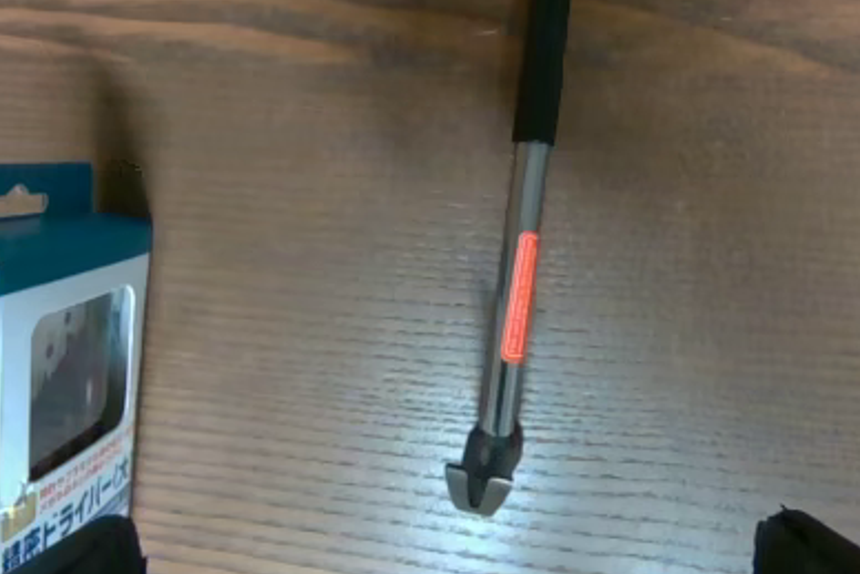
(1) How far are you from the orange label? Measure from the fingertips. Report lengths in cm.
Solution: 11.3
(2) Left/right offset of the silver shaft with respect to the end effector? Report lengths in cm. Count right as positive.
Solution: 1.0
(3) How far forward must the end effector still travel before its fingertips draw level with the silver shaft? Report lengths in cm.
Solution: 9.5
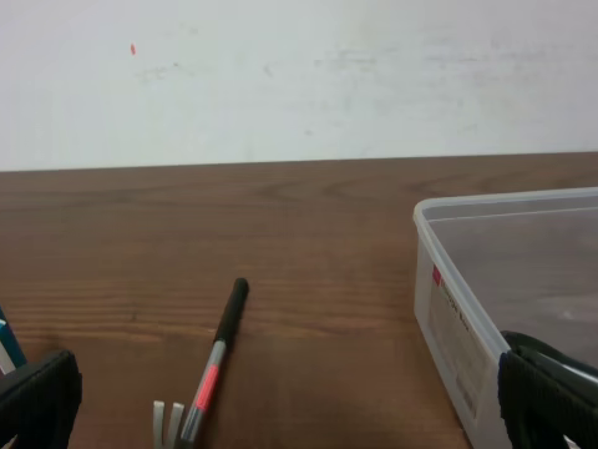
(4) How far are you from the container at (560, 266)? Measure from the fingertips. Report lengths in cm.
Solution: 35.2
